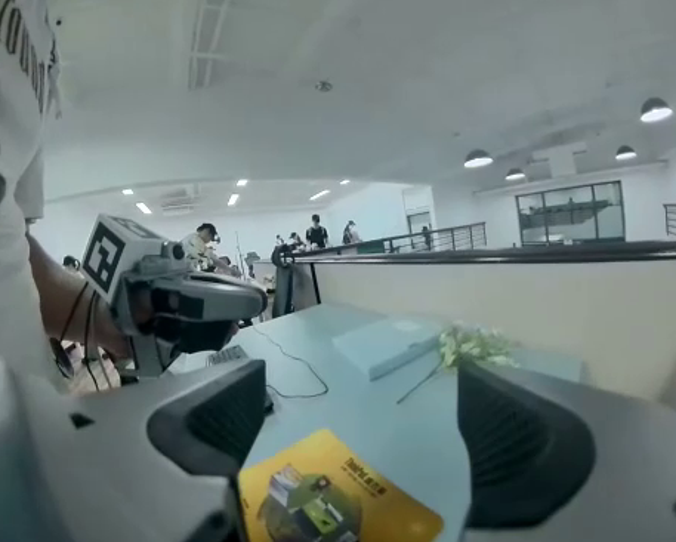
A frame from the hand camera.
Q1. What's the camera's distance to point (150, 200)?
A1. 470.1 centimeters

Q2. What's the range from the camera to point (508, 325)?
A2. 54.2 centimeters

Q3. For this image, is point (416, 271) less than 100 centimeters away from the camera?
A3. yes

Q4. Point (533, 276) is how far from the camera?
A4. 46.4 centimeters

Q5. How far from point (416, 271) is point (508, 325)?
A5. 36.2 centimeters

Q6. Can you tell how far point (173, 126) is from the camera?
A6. 209.1 centimeters

